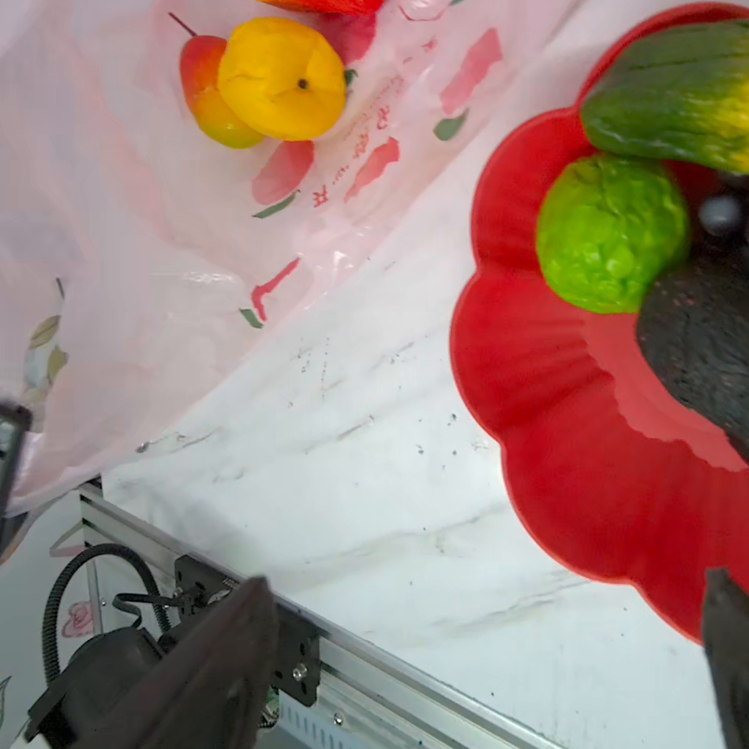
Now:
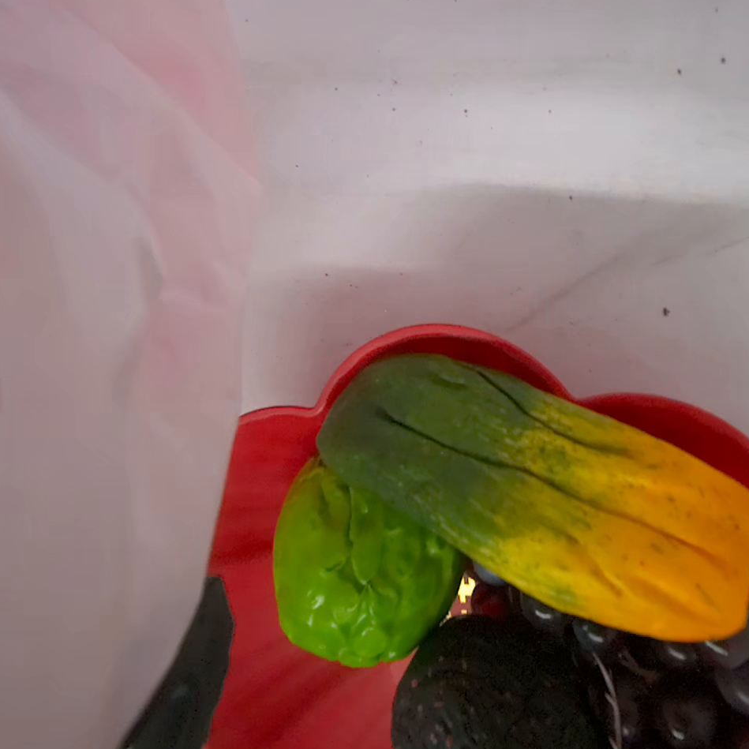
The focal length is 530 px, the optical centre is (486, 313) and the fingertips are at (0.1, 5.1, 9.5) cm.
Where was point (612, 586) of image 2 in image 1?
out of view
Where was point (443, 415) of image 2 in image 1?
[684, 45]
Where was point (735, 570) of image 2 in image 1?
out of view
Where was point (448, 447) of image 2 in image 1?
[690, 61]
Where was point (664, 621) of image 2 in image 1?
out of view
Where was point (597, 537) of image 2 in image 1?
out of view
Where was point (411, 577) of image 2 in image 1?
[652, 215]
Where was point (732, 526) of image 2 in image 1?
out of view
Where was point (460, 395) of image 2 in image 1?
[699, 32]
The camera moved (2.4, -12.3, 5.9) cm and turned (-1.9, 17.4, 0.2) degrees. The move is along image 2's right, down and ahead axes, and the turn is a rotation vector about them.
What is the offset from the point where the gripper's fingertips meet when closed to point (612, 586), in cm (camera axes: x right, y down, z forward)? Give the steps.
Match in image 1: out of view, so can't triangulate
Depth by eye ≈ 11.7 cm
Right of the camera ≈ 2.8 cm
Down from the camera ≈ 5.6 cm
Offset = (right, down, depth) − fingertips = (2.8, 5.6, 11.7) − (0.1, 5.1, 9.5) = (2.7, 0.5, 2.2) cm
If I closed now, would that point be between the fingertips? no
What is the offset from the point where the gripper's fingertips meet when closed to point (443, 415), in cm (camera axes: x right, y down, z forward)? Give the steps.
Match in image 1: (684, 45)
Lens distortion: small, but non-square pixels can throw off triangulation
Depth by eye ≈ 14.4 cm
Right of the camera ≈ -1.2 cm
Down from the camera ≈ 2.6 cm
Offset = (right, down, depth) − fingertips = (-1.2, 2.6, 14.4) − (0.1, 5.1, 9.5) = (-1.3, -2.5, 4.9) cm
If I closed now, would that point be between the fingertips? no
